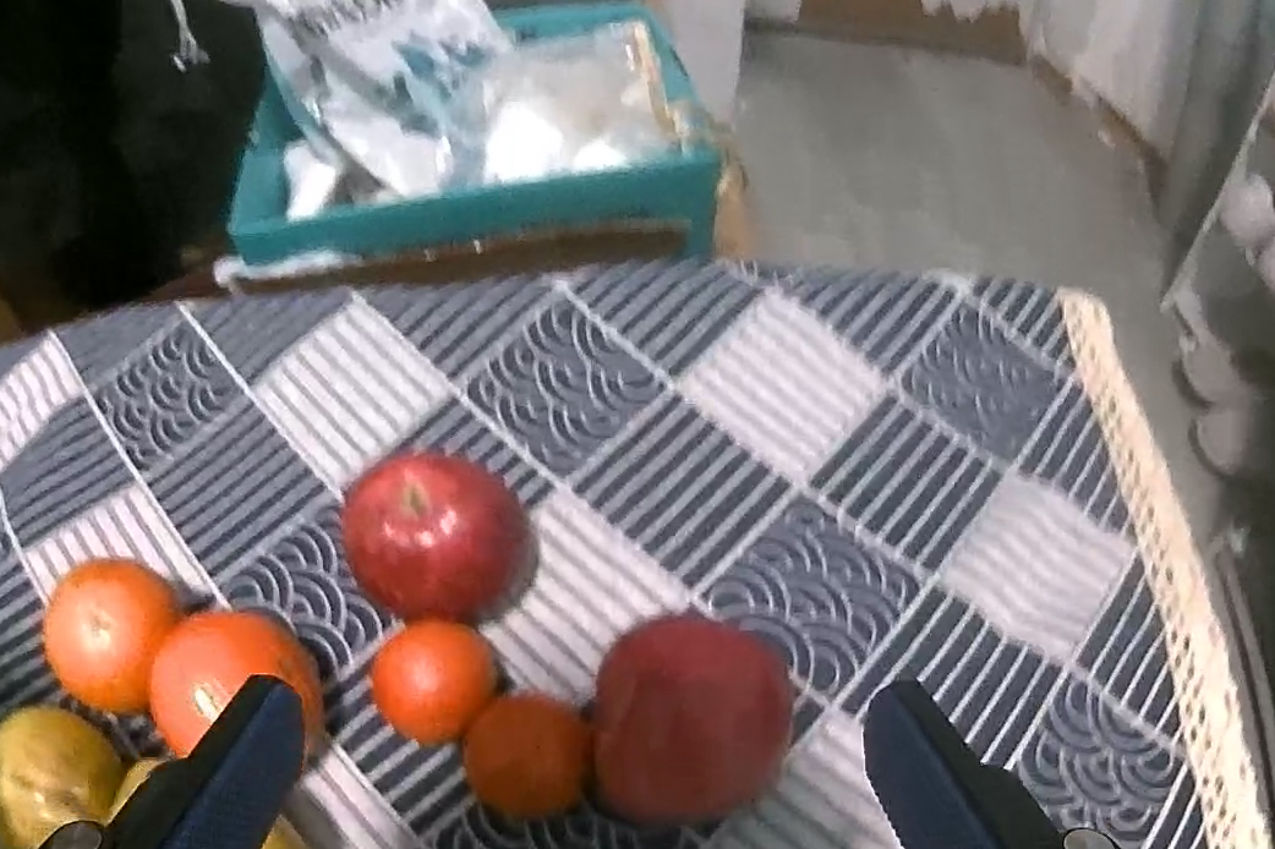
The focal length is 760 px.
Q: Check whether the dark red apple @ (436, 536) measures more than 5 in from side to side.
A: nope
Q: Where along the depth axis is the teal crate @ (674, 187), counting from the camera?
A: 19.3 in
